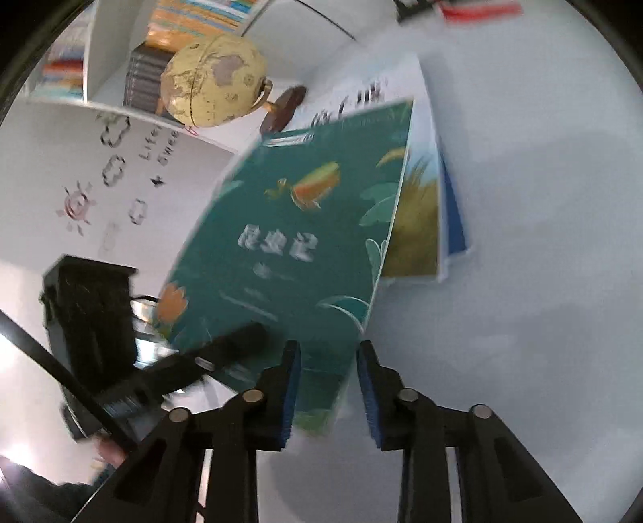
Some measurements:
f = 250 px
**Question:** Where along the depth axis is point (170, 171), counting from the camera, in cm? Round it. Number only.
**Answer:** 142

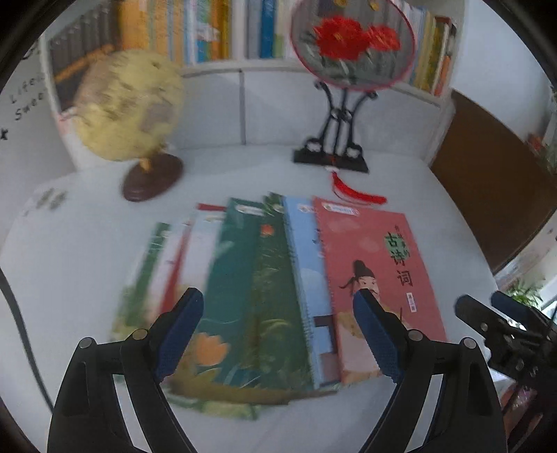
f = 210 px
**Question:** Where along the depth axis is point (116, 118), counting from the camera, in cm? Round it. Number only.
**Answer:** 18

